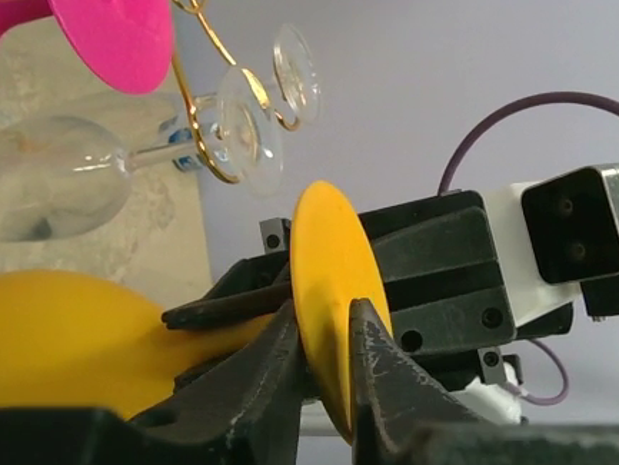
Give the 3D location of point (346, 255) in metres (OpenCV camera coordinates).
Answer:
(0.011, 0.006, 0.158)

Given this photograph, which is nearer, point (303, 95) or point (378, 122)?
point (303, 95)

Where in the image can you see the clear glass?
(39, 175)

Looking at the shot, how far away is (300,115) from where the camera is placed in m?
0.367

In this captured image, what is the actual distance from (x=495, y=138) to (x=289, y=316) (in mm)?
734

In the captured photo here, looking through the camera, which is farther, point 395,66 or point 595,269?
point 395,66

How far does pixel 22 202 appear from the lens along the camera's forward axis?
0.293 meters

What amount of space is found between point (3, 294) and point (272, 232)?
0.337 feet

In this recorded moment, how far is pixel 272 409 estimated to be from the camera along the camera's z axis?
84mm

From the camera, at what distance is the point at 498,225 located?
224 millimetres

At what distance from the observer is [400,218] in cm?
21.9

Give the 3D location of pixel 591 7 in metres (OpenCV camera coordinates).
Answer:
(0.396, -0.316, 0.738)

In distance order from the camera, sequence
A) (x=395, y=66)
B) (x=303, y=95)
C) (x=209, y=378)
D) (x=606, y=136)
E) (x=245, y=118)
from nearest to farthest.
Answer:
(x=209, y=378), (x=245, y=118), (x=303, y=95), (x=606, y=136), (x=395, y=66)

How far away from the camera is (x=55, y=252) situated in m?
0.610

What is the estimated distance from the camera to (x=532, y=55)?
768 mm

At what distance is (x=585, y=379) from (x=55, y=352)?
808mm

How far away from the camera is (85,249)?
650 mm
